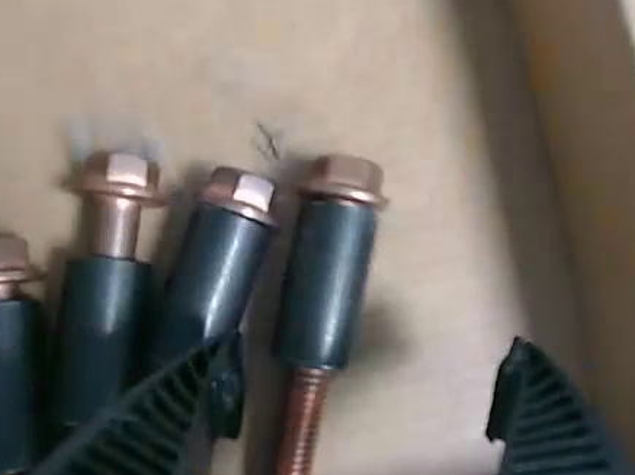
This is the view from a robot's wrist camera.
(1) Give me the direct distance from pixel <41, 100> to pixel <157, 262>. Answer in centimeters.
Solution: 5.0 centimeters
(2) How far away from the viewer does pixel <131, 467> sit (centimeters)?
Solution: 8.9 centimeters
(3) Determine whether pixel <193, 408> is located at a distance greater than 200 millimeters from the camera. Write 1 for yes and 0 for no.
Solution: 0
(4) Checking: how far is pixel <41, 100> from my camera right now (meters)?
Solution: 0.160 meters
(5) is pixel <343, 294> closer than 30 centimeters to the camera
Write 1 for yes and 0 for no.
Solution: 1
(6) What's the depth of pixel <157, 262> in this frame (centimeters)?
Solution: 15.5 centimeters
